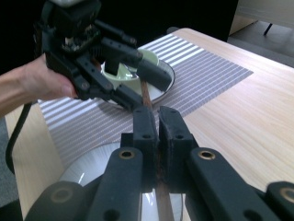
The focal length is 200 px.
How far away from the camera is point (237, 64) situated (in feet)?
1.629

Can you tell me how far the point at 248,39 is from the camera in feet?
6.077

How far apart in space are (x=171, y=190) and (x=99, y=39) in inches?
7.63

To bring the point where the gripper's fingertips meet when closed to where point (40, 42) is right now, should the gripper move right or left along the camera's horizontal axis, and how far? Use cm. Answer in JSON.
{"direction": "left", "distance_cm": 11.0}

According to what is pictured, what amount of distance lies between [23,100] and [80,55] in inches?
4.95

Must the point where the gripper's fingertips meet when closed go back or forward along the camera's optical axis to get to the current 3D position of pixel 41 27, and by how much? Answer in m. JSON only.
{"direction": "forward", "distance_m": 0.078}

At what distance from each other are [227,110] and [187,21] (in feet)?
4.966

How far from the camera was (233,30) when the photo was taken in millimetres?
1936

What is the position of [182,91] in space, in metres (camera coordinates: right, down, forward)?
(0.078, -0.042, 0.449)

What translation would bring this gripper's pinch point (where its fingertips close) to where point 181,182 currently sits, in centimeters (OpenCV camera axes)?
(1.1, 2.2, -3.5)

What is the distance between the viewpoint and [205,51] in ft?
1.818

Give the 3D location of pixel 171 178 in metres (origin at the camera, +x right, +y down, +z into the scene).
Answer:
(0.009, 0.026, 0.078)

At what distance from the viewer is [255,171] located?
0.305 m

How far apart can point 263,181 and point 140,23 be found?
146.0 centimetres

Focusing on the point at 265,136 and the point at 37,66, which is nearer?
the point at 37,66

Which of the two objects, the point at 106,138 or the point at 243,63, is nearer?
the point at 106,138

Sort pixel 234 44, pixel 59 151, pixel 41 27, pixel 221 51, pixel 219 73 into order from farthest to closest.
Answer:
pixel 234 44 → pixel 221 51 → pixel 219 73 → pixel 59 151 → pixel 41 27

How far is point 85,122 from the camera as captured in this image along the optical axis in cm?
41.8

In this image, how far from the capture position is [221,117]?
1.263ft

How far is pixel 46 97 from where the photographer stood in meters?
0.265

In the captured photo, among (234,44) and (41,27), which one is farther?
(234,44)

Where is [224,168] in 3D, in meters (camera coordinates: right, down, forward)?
(0.024, 0.018, 0.063)

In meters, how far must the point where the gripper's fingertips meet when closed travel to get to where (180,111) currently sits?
0.301

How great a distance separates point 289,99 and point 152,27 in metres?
1.407

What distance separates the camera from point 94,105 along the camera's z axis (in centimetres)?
45.2

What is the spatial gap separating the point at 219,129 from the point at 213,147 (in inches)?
1.67

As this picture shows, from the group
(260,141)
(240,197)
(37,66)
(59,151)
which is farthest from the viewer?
(59,151)
